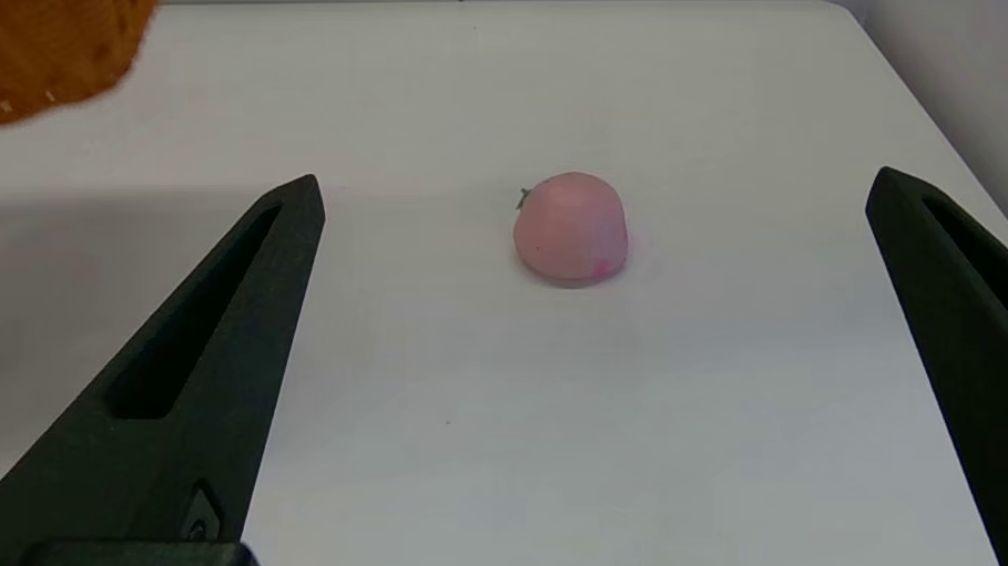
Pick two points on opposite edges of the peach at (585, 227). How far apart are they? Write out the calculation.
True span: about 6.3 cm
Endpoints: (514, 240), (626, 220)
Apparent span = sqrt((626 - 514)^2 + (240 - 220)^2) = 114 px
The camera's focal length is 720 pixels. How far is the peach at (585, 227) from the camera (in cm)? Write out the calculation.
Distance from the camera = focal length * true span / apparent span = 720 * 6.3 / 114 = 39.8 cm
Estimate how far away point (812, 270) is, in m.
0.41
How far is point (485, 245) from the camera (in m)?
0.43
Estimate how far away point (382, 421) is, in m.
0.34
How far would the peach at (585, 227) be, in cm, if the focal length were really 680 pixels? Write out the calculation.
Distance from the camera = focal length * true span / apparent span = 680 * 6.3 / 114 = 37.6 cm
